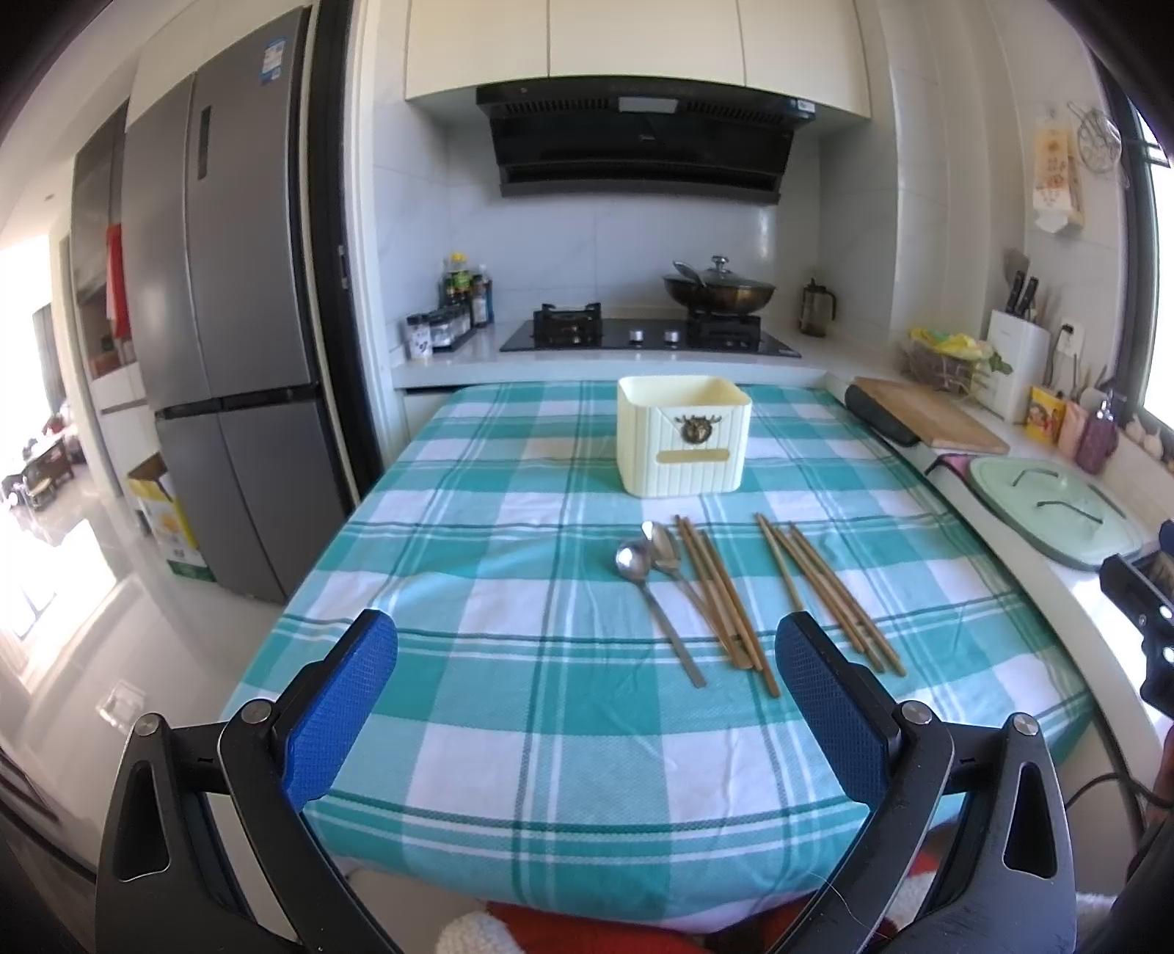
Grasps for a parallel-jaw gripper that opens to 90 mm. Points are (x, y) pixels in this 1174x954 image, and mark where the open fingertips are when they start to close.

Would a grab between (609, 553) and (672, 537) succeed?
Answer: Yes

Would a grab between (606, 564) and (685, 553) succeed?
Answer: Yes

